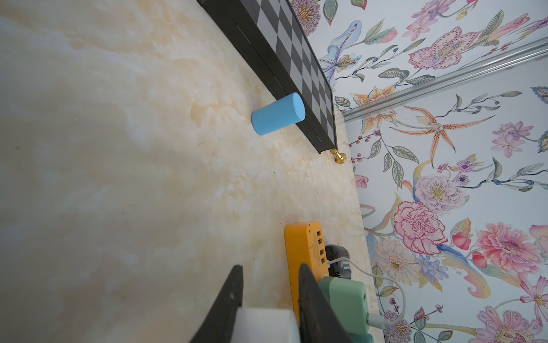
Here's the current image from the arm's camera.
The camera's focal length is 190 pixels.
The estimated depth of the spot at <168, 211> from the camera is 12.9 cm.
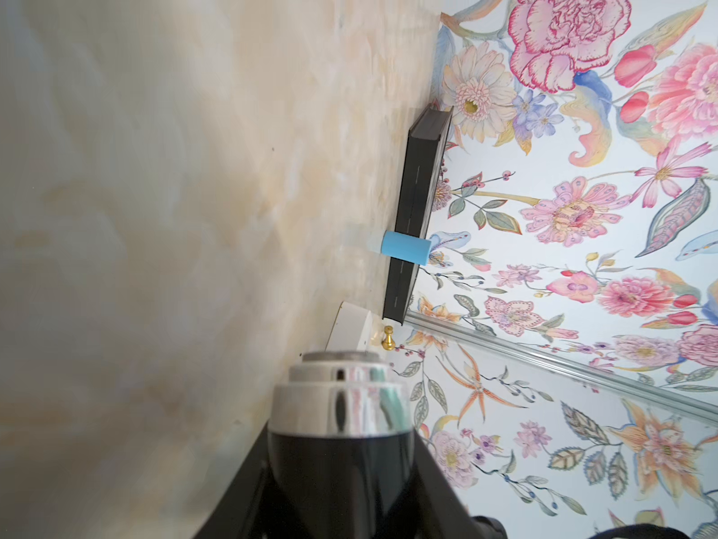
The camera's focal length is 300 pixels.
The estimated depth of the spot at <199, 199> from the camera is 8.3 cm.
